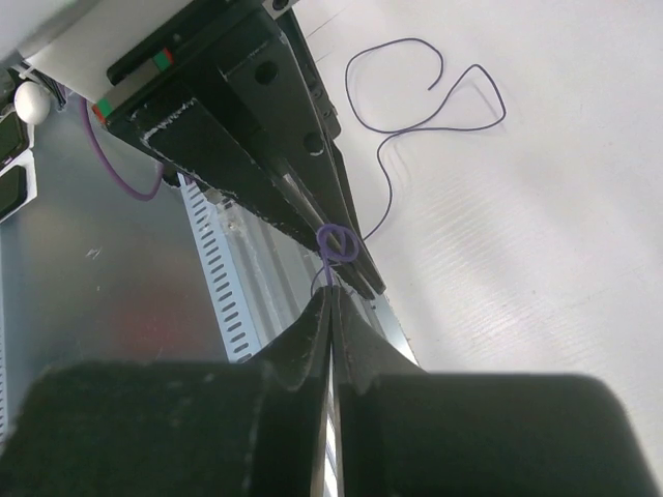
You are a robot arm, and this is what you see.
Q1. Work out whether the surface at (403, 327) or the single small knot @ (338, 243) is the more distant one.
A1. the surface at (403, 327)

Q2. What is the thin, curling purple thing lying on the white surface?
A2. It looks like a length of thin purple cord or wire.

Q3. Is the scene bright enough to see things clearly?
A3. Yes, the scene is well lit and most things are easy to make out.

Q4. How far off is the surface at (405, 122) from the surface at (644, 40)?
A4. approx 19.3 centimeters

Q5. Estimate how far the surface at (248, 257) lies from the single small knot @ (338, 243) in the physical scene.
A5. Somewhere around 25.8 centimeters.

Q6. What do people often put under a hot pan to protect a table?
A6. A trivet

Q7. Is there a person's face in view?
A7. No, there isn't.

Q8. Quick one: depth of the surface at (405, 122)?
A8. About 38.2 centimeters from the camera.

